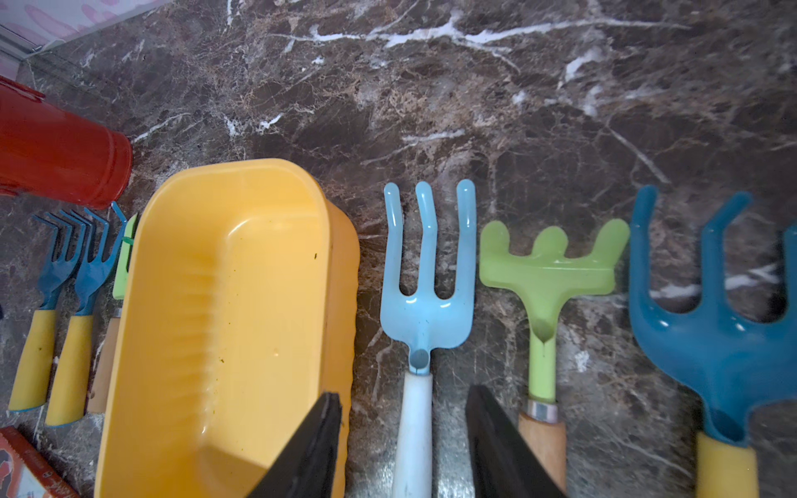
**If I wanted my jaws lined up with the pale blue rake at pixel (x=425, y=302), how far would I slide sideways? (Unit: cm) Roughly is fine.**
It comes to 2 cm right.

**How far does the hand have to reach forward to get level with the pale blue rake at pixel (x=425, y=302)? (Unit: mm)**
91 mm forward.

